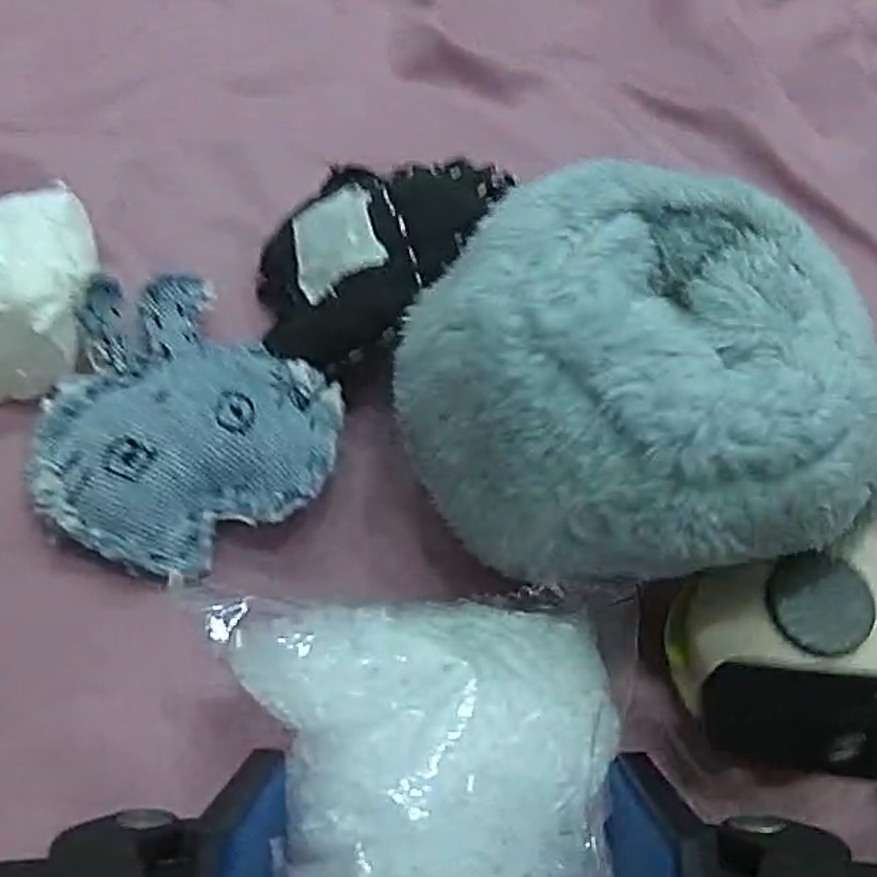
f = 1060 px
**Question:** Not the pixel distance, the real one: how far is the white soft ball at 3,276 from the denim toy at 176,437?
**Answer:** 5 centimetres.

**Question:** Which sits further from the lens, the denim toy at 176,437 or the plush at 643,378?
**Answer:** The denim toy.

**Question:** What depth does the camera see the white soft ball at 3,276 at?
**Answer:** 20 centimetres.

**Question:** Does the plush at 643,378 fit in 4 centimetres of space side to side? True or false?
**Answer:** False.

